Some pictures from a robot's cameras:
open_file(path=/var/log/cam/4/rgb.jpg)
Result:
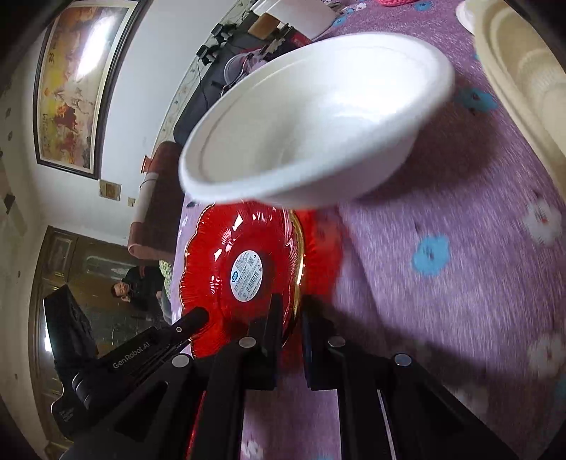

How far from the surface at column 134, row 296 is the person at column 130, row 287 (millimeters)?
120 millimeters
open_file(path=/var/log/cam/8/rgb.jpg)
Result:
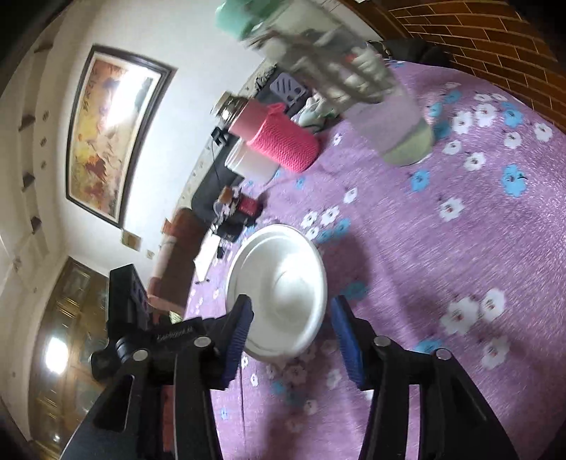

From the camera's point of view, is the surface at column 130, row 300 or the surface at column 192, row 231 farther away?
the surface at column 192, row 231
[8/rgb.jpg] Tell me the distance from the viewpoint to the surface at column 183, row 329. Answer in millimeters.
146 millimeters
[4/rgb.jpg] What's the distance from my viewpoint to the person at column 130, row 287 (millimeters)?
1911 millimeters
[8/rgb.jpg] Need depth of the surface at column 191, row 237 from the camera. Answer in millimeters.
1783 millimeters
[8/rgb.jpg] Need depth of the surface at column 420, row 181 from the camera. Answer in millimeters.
162 millimeters
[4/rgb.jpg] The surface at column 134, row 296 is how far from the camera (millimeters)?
1944 millimeters
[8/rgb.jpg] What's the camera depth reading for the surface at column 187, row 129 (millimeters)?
1435 millimeters
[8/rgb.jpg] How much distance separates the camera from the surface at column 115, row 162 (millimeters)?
1482 millimeters
